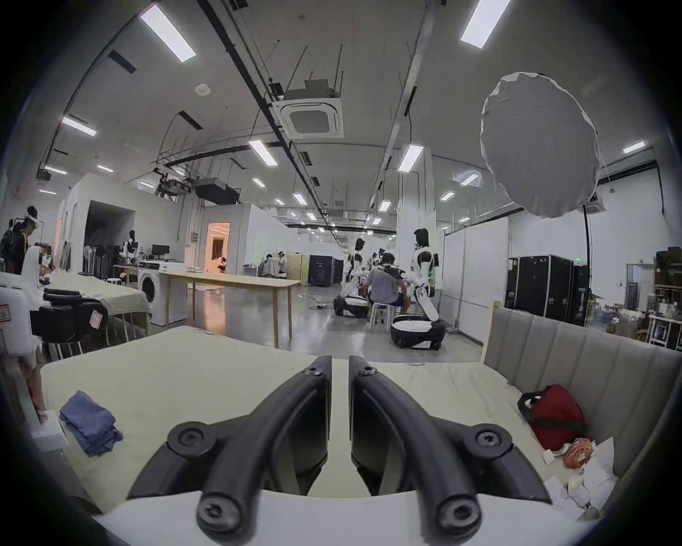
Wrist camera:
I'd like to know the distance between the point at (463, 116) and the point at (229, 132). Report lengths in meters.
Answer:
roughly 6.90 metres
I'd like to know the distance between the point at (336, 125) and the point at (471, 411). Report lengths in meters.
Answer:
roughly 3.70 metres
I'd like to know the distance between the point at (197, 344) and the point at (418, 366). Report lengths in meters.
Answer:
roughly 1.25 metres
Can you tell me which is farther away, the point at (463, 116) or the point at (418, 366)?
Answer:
The point at (463, 116) is the farther one.
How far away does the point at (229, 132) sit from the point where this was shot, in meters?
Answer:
Roughly 4.82 metres from the viewpoint.
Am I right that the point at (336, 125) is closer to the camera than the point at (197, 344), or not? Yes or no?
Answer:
no
